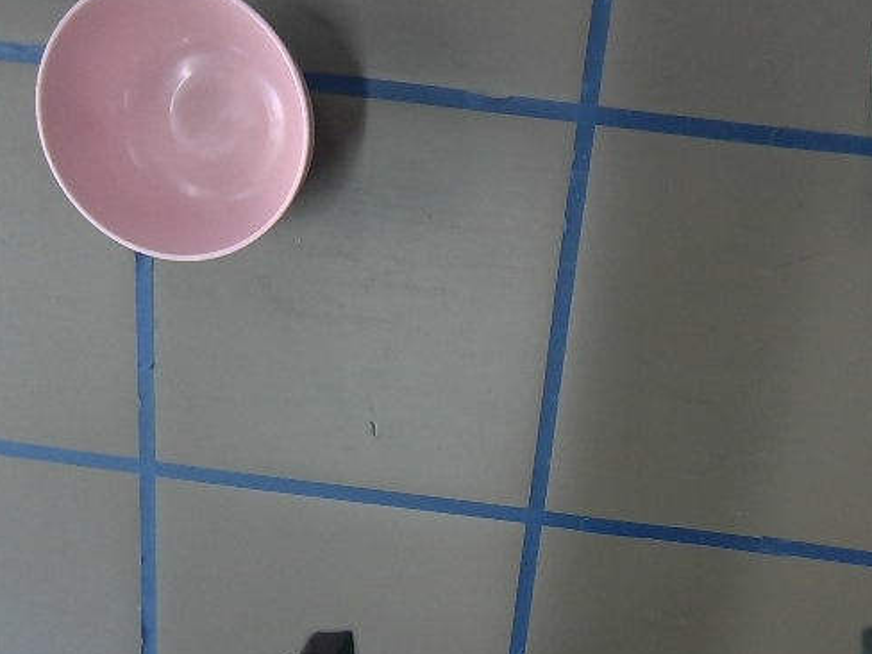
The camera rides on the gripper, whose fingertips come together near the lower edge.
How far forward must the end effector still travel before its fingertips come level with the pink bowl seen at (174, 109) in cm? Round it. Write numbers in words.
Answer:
Twenty-nine centimetres.
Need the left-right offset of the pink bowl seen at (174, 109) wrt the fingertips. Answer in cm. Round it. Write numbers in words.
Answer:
Twenty-one centimetres left.
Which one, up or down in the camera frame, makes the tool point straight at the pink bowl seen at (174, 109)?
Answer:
Up.
